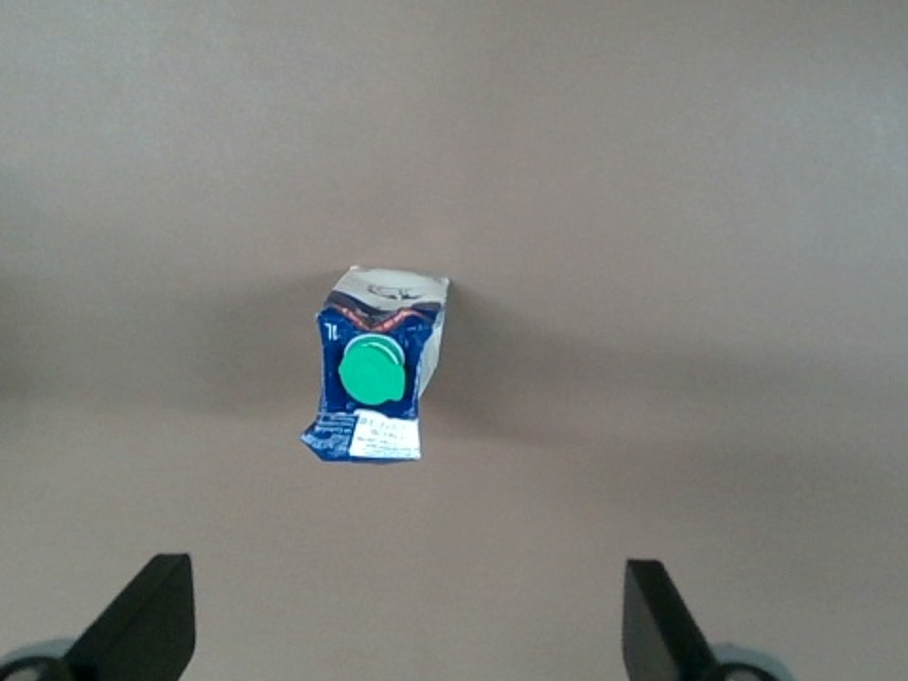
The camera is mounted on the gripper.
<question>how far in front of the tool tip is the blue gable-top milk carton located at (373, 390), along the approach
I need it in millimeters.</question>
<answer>214 millimeters</answer>
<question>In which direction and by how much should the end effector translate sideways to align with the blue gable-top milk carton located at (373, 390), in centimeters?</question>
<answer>3.4 centimeters to the left</answer>
